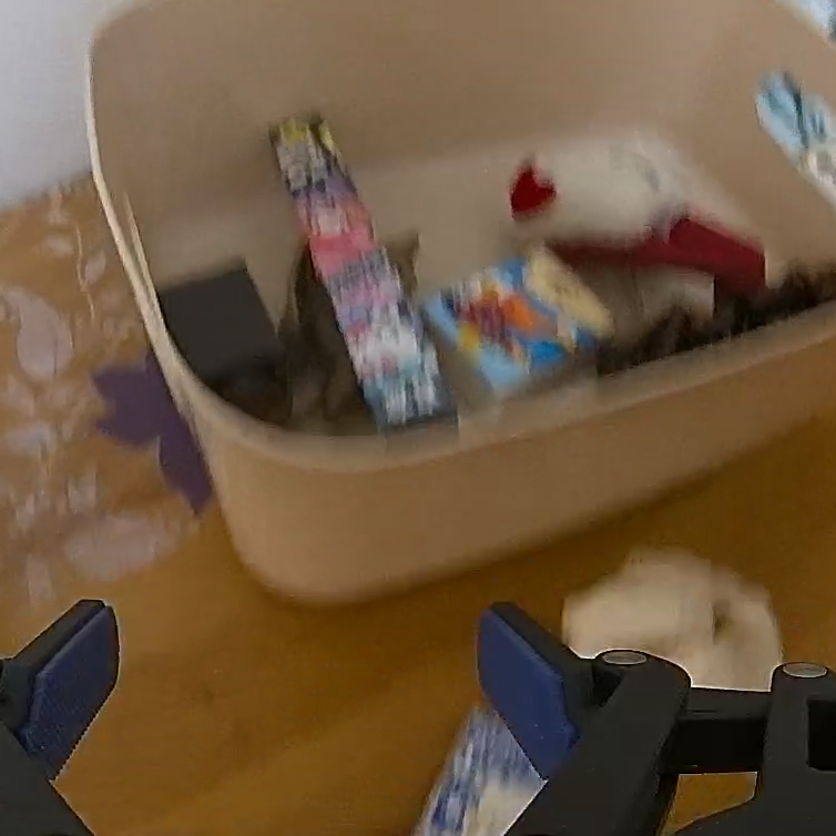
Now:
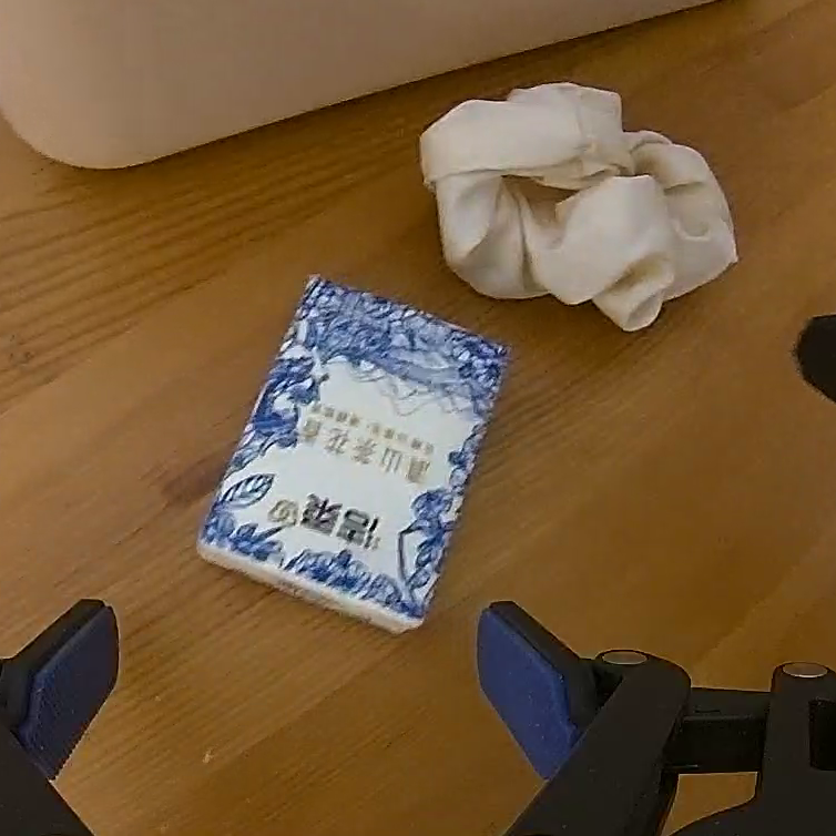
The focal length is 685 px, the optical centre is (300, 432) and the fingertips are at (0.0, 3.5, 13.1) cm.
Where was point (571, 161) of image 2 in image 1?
[663, 640]
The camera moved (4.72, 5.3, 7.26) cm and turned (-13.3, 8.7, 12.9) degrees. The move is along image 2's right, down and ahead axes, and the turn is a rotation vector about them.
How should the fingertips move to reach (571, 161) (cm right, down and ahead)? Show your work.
Same point in image 1: (663, 640)
Lens distortion: too large to triangulate
Depth ≈ 14.2 cm
Right of the camera ≈ 6.3 cm
Down from the camera ≈ -6.3 cm
Offset = (right, down, depth) − fingertips = (6.3, -6.3, 14.2) − (0.0, 3.5, 13.1) = (6.3, -9.8, 1.1) cm
If I closed now, would that point be between the fingertips? no
